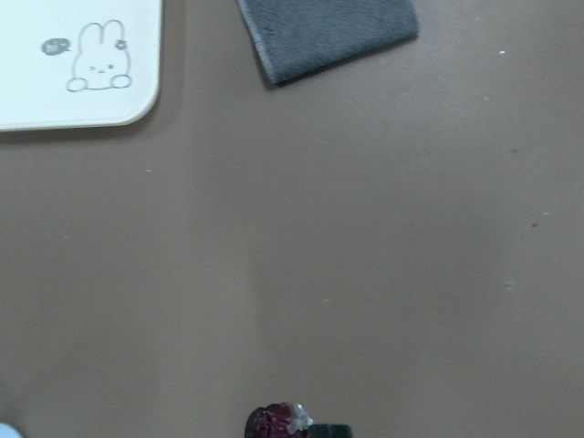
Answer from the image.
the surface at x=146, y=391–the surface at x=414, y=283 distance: 21.6 centimetres.
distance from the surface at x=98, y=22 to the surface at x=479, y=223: 35.7 centimetres.
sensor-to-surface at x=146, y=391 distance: 32.0 centimetres.
